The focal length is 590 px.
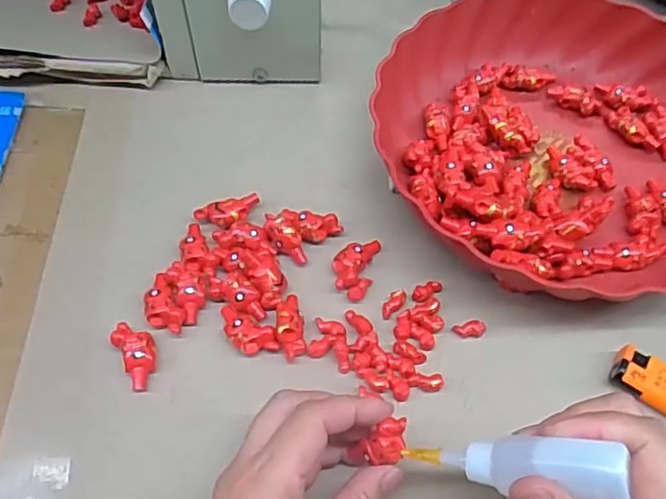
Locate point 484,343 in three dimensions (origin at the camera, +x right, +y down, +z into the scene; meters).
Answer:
(0.085, 0.053, 0.326)

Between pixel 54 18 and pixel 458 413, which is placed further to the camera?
pixel 54 18

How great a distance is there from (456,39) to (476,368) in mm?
245

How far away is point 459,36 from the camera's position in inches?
16.97

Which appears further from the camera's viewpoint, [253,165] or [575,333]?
[253,165]

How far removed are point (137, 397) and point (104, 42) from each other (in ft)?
0.844

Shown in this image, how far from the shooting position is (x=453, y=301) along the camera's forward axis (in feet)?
1.120

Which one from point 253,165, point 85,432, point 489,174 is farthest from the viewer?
point 253,165

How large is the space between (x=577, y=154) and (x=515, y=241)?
11.6 centimetres

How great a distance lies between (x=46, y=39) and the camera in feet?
1.381

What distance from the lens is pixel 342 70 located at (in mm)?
444

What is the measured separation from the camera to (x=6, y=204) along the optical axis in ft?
1.216

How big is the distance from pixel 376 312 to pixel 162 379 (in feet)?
0.399

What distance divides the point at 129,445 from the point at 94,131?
8.60 inches

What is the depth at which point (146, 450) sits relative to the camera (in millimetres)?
291

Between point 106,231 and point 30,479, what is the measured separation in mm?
146

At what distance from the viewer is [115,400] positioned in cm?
30.5

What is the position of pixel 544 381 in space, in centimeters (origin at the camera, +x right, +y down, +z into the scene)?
(11.5, 7.2, 31.4)

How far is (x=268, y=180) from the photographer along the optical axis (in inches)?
15.34

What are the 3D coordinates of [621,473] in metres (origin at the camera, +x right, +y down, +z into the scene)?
(0.100, 0.078, 0.198)

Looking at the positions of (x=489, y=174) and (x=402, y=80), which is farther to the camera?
(x=402, y=80)

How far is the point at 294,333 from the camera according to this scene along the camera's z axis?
0.314 metres

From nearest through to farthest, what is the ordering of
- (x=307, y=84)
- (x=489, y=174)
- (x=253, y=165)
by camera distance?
(x=489, y=174), (x=253, y=165), (x=307, y=84)
